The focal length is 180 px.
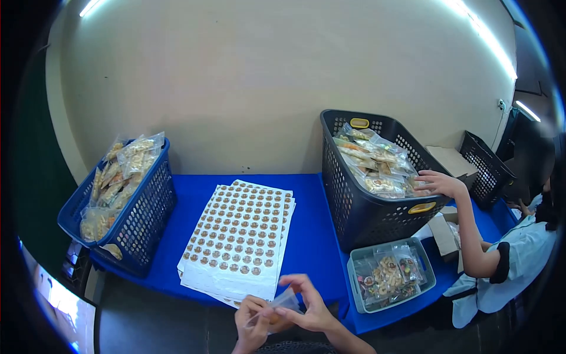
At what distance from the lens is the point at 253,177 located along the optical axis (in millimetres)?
937

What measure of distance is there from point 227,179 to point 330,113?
1.983 ft

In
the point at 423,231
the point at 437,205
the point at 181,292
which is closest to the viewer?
the point at 437,205

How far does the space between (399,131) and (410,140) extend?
9.2cm

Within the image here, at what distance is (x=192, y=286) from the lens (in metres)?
0.46

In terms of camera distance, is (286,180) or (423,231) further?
(286,180)

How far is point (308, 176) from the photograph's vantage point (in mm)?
951

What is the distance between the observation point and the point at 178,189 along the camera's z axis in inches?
31.94

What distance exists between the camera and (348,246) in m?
0.55

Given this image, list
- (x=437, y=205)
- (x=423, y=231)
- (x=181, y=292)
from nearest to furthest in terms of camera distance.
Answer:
(x=437, y=205) → (x=181, y=292) → (x=423, y=231)

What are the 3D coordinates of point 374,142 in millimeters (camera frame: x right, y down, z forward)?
(352, -119, 671)

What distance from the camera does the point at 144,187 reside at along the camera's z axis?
44.6 centimetres

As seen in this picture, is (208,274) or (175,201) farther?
(175,201)

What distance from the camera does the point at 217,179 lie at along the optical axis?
902 millimetres

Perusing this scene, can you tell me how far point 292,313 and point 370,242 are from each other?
1.309 feet

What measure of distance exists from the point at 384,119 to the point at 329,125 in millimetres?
282

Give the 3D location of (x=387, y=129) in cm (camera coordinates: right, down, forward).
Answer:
(49.0, -20.4, 77.4)

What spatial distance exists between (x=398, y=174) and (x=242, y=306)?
24.13 inches

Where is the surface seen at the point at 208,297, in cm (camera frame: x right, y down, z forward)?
(-26.0, 41.6, 44.6)

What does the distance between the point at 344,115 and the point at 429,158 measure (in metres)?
0.42

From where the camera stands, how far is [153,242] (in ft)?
1.67

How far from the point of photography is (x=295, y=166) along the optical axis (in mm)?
930
